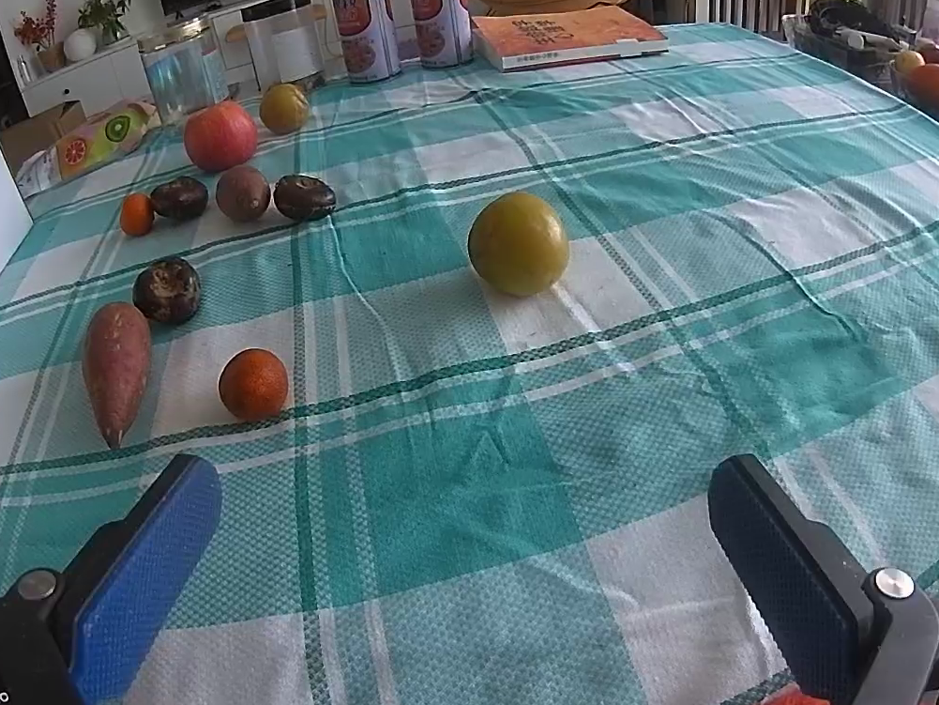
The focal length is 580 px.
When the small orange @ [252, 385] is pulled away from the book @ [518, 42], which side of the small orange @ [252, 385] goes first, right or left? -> left
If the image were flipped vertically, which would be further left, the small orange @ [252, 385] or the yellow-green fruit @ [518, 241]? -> the small orange
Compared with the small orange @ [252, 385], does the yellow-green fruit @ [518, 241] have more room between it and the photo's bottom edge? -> yes
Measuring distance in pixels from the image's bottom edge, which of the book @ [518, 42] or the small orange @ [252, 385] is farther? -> the book
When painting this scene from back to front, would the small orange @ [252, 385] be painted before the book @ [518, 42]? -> no
